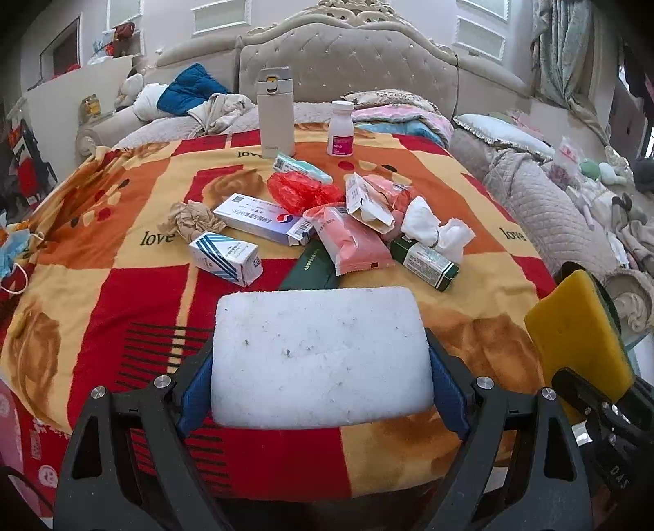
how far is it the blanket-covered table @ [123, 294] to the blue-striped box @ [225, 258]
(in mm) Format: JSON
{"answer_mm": 138}
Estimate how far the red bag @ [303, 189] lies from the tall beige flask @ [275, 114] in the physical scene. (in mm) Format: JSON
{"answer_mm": 211}
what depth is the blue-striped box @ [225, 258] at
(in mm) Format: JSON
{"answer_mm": 214}
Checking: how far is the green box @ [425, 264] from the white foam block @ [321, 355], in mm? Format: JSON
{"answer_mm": 180}
